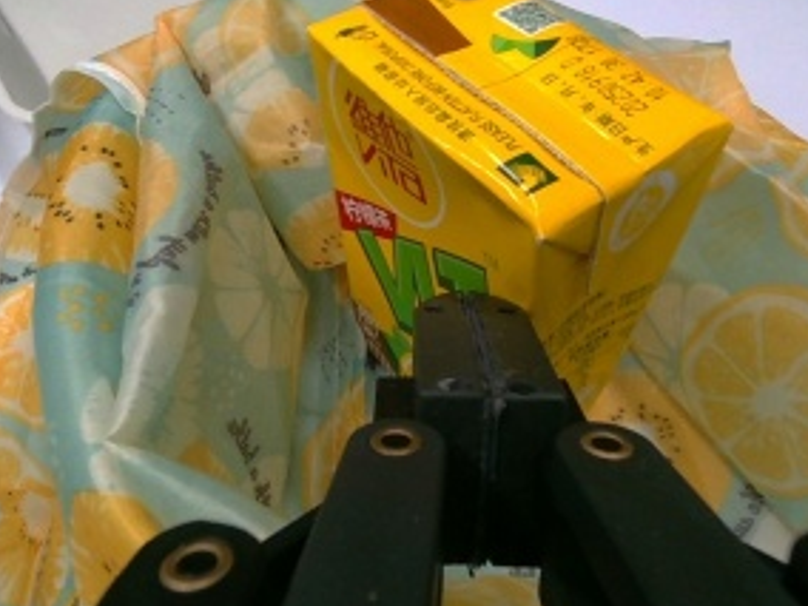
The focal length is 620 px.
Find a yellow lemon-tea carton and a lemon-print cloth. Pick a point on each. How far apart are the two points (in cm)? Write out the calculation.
Yellow lemon-tea carton: pixel (522, 155), depth ~ 9.6 cm
Lemon-print cloth: pixel (155, 408), depth ~ 9.9 cm
Offset in the image plane ~ 7.1 cm
Depth offset = 9.9 - 9.6 = 0.3 cm
Total distance = sqrt(offset in the image plane**2 + depth offset**2) = sqrt(7.1**2 + 0.3**2) = 7.1 cm
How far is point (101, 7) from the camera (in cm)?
32.1
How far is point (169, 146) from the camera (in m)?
0.14
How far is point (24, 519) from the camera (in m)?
0.14
